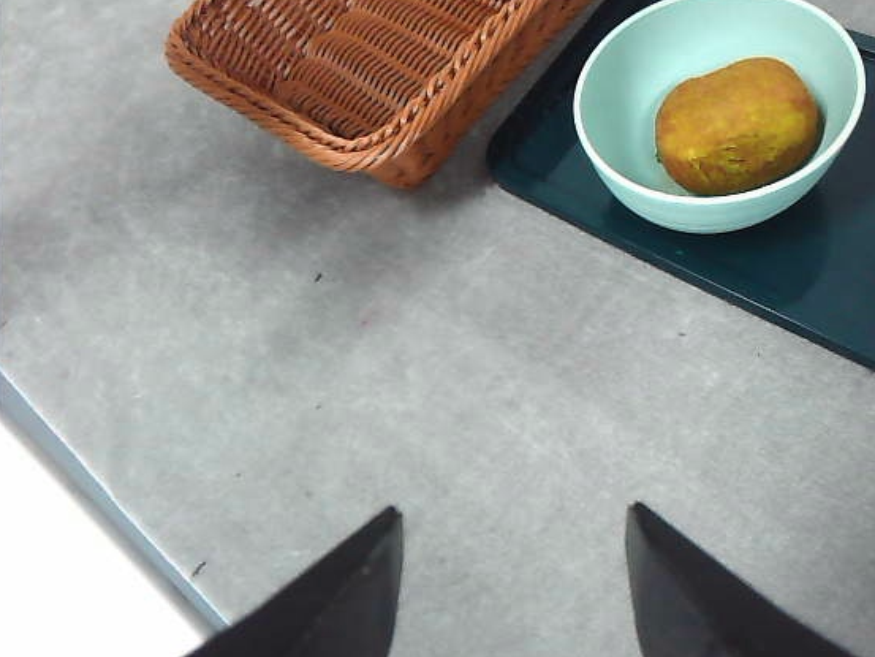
how far left-right is the basket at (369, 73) relative to the hand
No need to be exact. Spell it out. Answer: nine centimetres left
Depth estimate for the brownish-orange fruit, please. No need to be exact. Spell it out. Answer: thirty-one centimetres
hmm, the bowl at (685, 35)... left of my hand or right? Answer: right
does the tool need to go right to center on the brownish-orange fruit Answer: yes
Seen from my wrist camera, is the bowl above or below my line, and how far? No need to be exact. Spell it out. Answer: nine centimetres up
